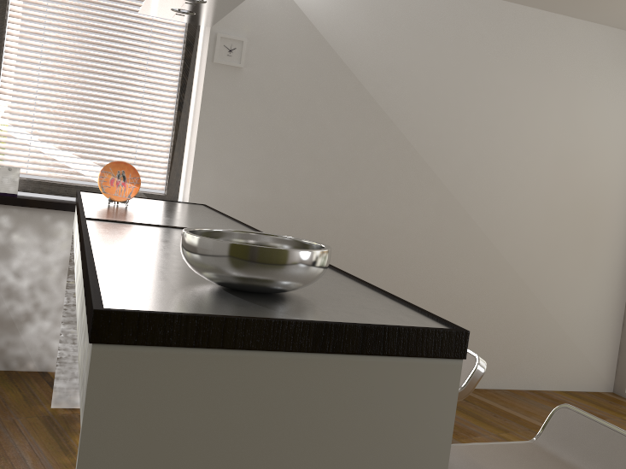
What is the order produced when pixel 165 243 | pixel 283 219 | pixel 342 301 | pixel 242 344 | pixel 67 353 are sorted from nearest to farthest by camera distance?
pixel 242 344 < pixel 342 301 < pixel 165 243 < pixel 67 353 < pixel 283 219

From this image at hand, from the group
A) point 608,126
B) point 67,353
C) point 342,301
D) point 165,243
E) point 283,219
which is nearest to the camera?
point 342,301

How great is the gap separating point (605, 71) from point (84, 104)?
3.68 m

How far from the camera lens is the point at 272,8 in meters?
4.68

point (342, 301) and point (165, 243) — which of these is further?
point (165, 243)

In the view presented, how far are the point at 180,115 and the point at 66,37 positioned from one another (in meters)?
0.81

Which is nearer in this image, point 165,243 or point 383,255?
point 165,243

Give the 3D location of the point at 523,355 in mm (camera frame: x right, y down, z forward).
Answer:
(1546, 892, 5531)

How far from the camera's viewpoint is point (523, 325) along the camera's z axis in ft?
18.0

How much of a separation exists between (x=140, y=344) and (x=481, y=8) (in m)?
4.49

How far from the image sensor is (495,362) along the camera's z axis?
5465mm

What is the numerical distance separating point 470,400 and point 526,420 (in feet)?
1.44

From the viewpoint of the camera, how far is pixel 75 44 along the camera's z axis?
4.66 metres

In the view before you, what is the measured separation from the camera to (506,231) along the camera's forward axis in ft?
17.6

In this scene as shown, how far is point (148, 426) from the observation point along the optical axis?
1.24 metres

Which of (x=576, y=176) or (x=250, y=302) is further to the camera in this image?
(x=576, y=176)

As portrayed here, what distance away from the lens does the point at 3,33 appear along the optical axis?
451 centimetres

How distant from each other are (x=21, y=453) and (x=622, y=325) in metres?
4.35

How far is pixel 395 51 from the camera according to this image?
496 cm

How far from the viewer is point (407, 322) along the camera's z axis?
143cm

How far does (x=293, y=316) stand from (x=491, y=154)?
4179 mm

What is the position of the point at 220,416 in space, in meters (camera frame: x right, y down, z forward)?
(-0.15, 0.30, 1.27)

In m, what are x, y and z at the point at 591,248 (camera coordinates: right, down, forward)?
(2.10, 0.10, 5.61)
